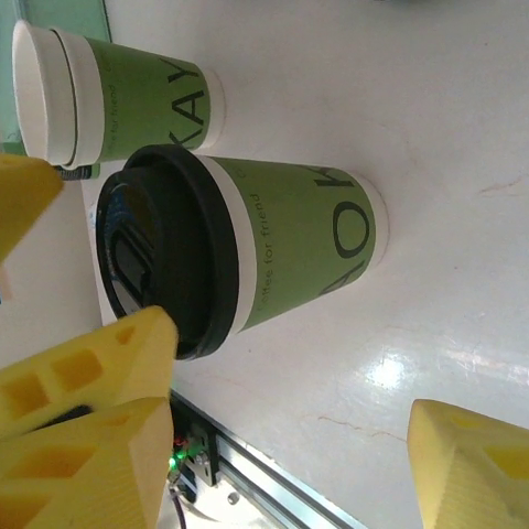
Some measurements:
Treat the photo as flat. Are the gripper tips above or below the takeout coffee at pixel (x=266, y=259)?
below

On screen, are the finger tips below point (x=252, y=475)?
no

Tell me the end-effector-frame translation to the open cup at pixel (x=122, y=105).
left 10.5 cm, then up 4.0 cm, then forward 21.6 cm

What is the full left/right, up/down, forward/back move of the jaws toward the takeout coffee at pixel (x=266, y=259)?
left 0.9 cm, then up 0.1 cm, then forward 7.7 cm

